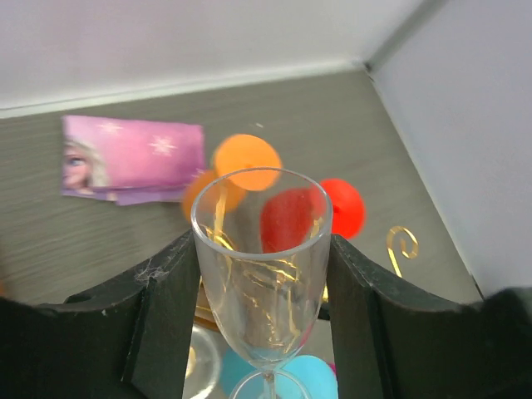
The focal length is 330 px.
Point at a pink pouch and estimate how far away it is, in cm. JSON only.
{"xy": [110, 153], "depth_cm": 55.7}
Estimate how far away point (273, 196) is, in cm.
15.9
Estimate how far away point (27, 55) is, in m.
0.479
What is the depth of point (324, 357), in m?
0.612
